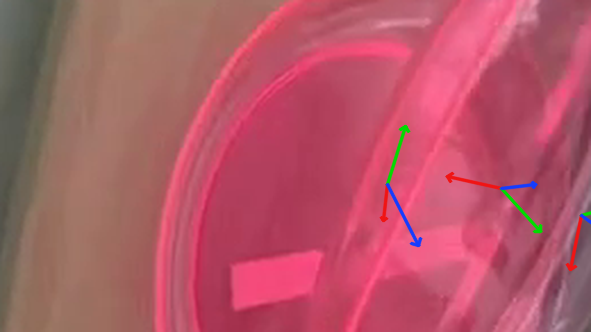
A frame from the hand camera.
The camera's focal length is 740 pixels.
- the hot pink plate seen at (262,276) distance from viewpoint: 7 in
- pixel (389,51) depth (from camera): 8 in
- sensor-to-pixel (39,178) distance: 6 in
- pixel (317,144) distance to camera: 8 in
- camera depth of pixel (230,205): 7 in
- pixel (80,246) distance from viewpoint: 6 in
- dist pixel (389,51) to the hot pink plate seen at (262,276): 3 in
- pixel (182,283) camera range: 7 in
